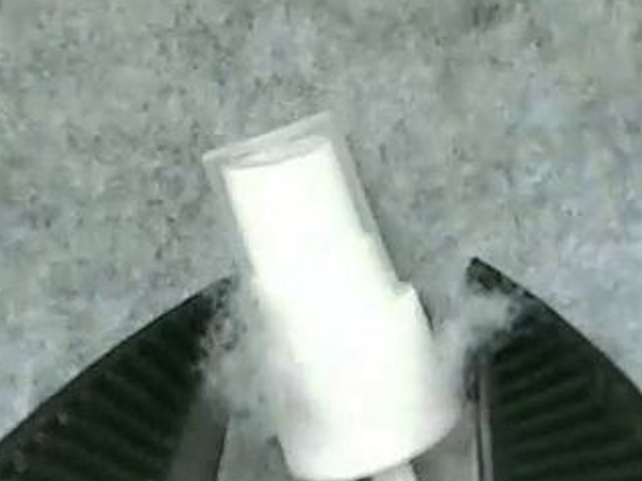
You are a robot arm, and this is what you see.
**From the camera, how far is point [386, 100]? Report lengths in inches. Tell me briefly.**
The depth is 4.9in.

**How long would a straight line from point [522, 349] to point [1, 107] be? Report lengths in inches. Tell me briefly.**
~3.0in

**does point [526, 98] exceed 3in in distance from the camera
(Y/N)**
Y

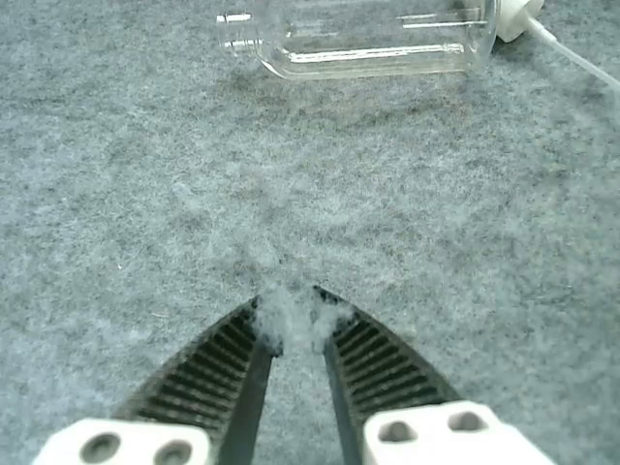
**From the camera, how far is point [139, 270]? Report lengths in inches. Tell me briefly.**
The depth is 6.8in.

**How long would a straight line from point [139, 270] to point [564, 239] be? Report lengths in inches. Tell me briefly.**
~6.6in

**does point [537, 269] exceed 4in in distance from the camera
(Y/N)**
Y

